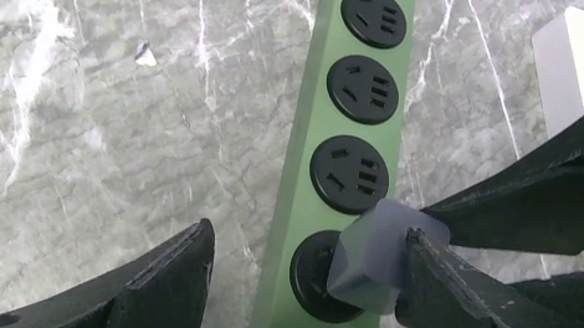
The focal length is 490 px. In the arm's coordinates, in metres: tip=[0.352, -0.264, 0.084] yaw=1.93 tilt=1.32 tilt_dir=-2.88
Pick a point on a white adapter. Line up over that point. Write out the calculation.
White adapter: pixel (579, 51)
Spot straight below the gripper: (261, 275)
Error right in the image ≈ 0.188 m
Error up in the image ≈ 0.156 m
Image right, in the arm's axes = (cos(yaw), sin(yaw)) = (cos(1.93), sin(1.93)) = (-0.352, 0.936)
Image up, in the arm's axes = (-sin(yaw), cos(yaw)) = (-0.936, -0.352)
Move = error right × image right + error up × image up = 0.188 × (-0.352, 0.936) + 0.156 × (-0.936, -0.352) = (-0.212, 0.121) m
Target = tip + move = (0.352, -0.264) + (-0.212, 0.121) = (0.140, -0.143) m
Distance to move = √((-0.212)² + 0.121²) = 0.244 m
Lined up before moving (within 0.02 m)? 0.244 ≥ 0.02, so no
